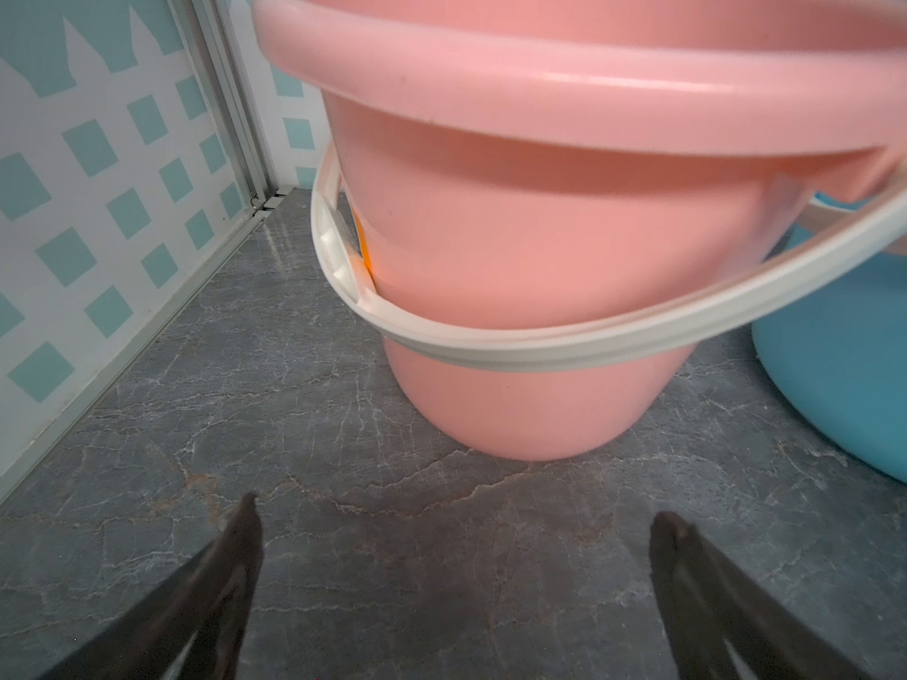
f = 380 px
fingertip plane to the blue bucket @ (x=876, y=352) ... 9.3 cm
required lateral move for the blue bucket ... right
